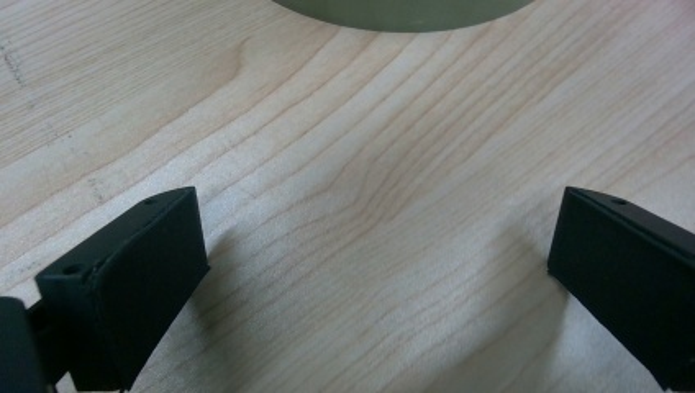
- Please verify whether the lens is less than 2 inches from the spot at pixel (190, 356).
= no
- Tell me which of the spot at pixel (474, 95) and the spot at pixel (581, 284) is more distant from the lens.
= spot at pixel (474, 95)
- What's the z-distance of the spot at pixel (217, 325) from the camera in inches? Round it. Digits only.
= 4
- What's the camera depth reading for the spot at pixel (564, 293) in inches? Round it. Digits only.
= 4
- The spot at pixel (605, 362) is how far from the camera in inches? Round it. Digits only.
= 3
